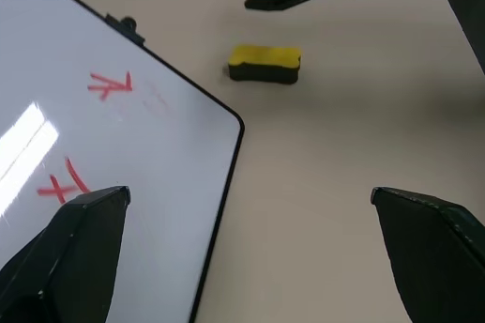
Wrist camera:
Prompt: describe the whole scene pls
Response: A whiteboard with a black edge fills the left side, with red marker strokes and a bright glare patch on it. To its right is a plain beige surface with a yellow and black eraser near the top. Two dark gripper fingers reach in from the lower left and right, and some dark shapes are cut off at the top edge and top right corner.

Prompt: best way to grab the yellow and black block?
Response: Grip it across its narrow sides

Prompt: At what distance from the camera does the eraser @ 264,64 appear? Tell me briefly.
Response: Roughly 33.9 centimeters from the viewpoint.

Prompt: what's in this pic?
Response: A wrist camera view of a whiteboard with red marker strokes and a yellow and black eraser on a beige surface, with dark gripper fingers at the edges.

